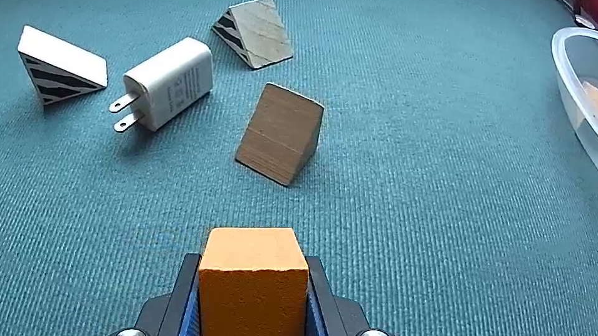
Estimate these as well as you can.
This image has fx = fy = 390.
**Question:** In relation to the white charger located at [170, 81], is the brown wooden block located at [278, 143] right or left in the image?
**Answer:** right

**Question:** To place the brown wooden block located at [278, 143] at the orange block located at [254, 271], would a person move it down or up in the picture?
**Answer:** down

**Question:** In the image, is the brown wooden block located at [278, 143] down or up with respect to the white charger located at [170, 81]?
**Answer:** down

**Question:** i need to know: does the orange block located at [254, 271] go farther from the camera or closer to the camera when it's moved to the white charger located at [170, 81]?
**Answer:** farther

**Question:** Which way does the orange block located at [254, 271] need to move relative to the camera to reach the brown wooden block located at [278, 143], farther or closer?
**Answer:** farther

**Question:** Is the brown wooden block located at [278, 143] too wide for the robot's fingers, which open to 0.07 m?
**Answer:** no

